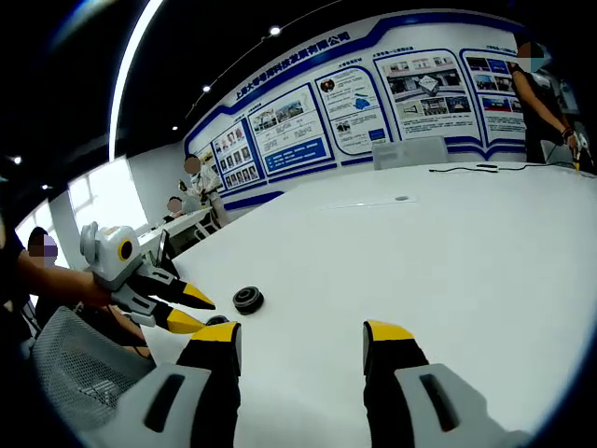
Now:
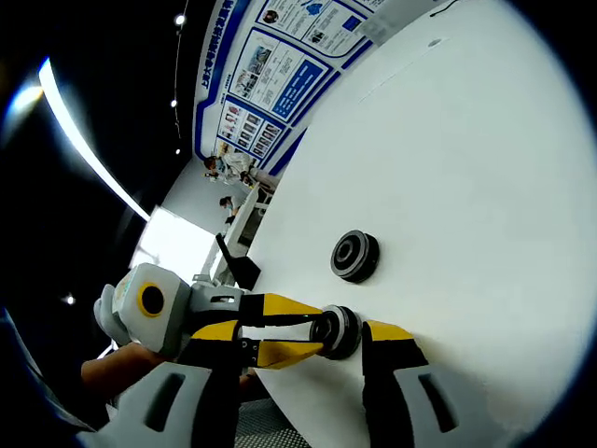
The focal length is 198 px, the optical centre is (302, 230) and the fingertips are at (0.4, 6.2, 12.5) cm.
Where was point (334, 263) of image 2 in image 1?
[236, 296]
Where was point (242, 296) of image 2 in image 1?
[173, 279]
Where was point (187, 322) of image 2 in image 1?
[130, 278]
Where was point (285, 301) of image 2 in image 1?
[198, 292]
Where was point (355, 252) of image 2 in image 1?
[249, 297]
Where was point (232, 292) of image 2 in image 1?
[168, 275]
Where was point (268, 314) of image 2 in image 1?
[186, 292]
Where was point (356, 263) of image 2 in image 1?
[246, 302]
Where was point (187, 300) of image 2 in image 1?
[138, 266]
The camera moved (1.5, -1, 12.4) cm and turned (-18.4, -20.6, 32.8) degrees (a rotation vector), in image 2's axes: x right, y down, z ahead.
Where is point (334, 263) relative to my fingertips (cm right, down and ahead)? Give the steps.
In image 1: (236, 296)
Lens distortion: too large to triangulate
Estimated depth ≈ 16.8 cm
Right of the camera = (x - centre x) × depth / focal length = (334 - 302) × 16.8 / 198 = 2.7 cm
Down from the camera = (y - centre y) × depth / focal length = (263 - 230) × 16.8 / 198 = 2.8 cm
From the fingertips = (right, down, depth) - fingertips = (2.7, 2.8, 16.8) - (0.4, 6.2, 12.5) = (2.3, -3.4, 4.3) cm
Between the fingers? no
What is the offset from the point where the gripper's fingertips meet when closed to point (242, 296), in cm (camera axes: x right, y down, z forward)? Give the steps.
In image 1: (173, 279)
Lens distortion: too large to triangulate
Estimated depth ≈ 15.6 cm
Right of the camera ≈ -5.1 cm
Down from the camera ≈ 5.6 cm
From the fingertips = (right, down, depth) - fingertips = (-5.1, 5.6, 15.6) - (0.4, 6.2, 12.5) = (-5.5, -0.6, 3.1) cm
Between the fingers? no
